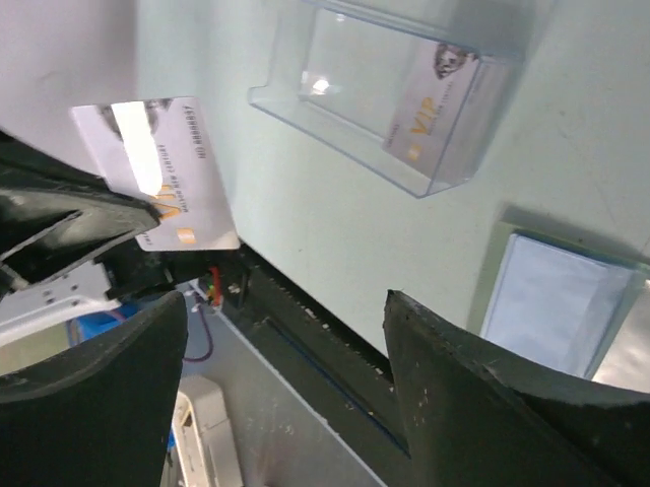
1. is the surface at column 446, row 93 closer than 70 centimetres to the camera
Yep
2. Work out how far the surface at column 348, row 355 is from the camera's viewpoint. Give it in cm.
Approximately 46.7 centimetres.
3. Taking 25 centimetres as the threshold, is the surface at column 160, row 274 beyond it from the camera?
Yep
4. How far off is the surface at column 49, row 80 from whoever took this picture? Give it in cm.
It's 63.3 centimetres away.
